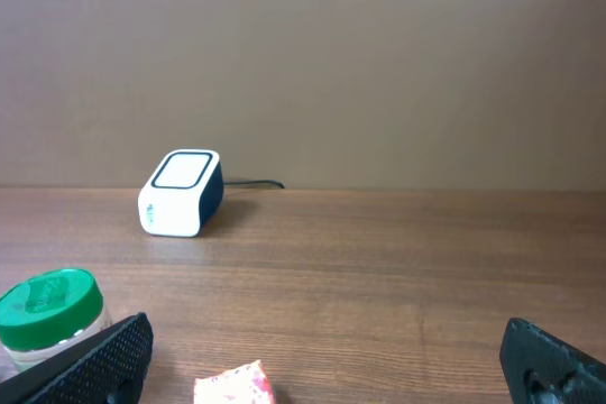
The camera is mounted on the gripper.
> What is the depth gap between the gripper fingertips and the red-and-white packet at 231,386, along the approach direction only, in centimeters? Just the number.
10.5
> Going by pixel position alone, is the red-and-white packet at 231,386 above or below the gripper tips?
below
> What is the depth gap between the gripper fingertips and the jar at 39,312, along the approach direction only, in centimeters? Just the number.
12.4
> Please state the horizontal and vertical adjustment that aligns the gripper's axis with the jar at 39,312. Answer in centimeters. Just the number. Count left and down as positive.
[20.2, 10.5]
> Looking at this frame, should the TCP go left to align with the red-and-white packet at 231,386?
yep
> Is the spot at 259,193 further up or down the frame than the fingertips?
up
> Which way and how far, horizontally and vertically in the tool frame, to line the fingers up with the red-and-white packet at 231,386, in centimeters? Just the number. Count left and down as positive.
[6.8, 15.4]
